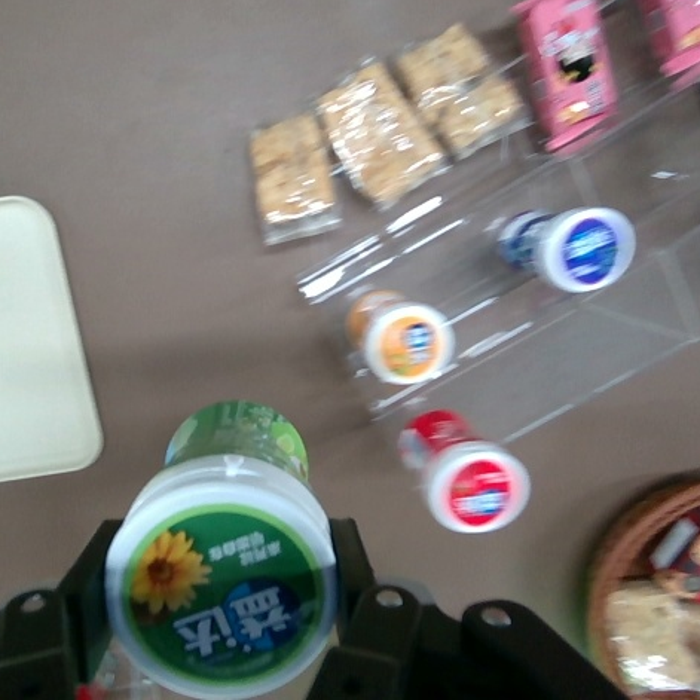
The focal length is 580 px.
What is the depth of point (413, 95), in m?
0.482
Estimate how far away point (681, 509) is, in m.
0.574
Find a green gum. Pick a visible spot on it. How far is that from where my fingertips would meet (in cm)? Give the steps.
Where the fingertips would meet: pixel (232, 541), depth ≈ 15.5 cm
Green gum: pixel (223, 575), depth ≈ 12.8 cm
Forward = object depth − fingertip depth = 12.8 − 15.5 = -2.7 cm
Right of the fingertips ≈ 0.0 cm
Down from the fingertips ≈ -0.1 cm
Total distance = √(forward² + right² + down²) = √((-2.7)² + 0.0² + (-0.1)²) = 2.7 cm
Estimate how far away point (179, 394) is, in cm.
56.1
